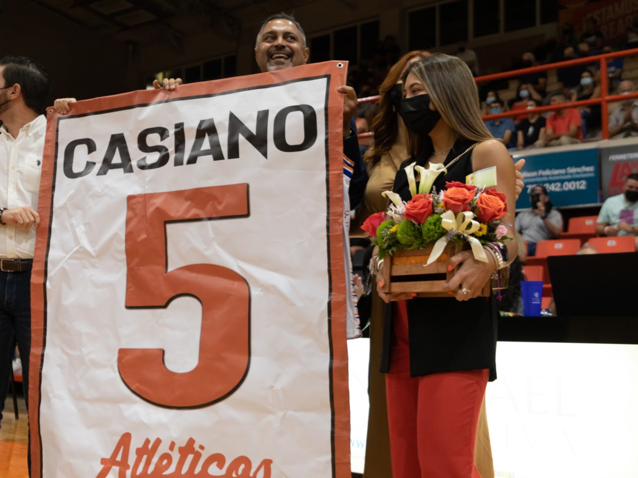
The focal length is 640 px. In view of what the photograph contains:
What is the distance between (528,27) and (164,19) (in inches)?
288

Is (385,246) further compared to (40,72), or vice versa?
(40,72)

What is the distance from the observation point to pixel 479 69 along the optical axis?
444 inches

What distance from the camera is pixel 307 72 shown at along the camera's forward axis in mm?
1824

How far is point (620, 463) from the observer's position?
8.01 ft

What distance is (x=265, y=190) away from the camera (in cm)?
180

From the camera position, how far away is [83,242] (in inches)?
79.8

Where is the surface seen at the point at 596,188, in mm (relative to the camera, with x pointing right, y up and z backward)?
(2704, 494, -6309)

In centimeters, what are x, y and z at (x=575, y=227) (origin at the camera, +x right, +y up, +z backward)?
(259, 11, -652)

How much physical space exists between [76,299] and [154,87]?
715 millimetres

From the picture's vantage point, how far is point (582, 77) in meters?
7.85

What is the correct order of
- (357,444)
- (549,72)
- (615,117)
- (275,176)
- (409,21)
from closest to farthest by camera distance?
1. (275,176)
2. (357,444)
3. (615,117)
4. (549,72)
5. (409,21)

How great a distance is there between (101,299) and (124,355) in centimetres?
20

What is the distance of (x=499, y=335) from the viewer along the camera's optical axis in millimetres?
2756

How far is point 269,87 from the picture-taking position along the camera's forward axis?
1.86 m

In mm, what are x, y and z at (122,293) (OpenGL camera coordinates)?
(-601, -166, -1939)

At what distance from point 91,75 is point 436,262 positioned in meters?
14.6

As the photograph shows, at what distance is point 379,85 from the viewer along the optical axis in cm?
1151

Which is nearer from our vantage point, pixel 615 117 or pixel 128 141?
pixel 128 141

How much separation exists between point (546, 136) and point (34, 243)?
5914mm

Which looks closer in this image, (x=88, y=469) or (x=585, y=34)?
(x=88, y=469)

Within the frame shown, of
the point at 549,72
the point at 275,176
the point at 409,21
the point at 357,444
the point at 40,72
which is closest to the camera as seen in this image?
the point at 275,176

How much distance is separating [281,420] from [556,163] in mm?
5624
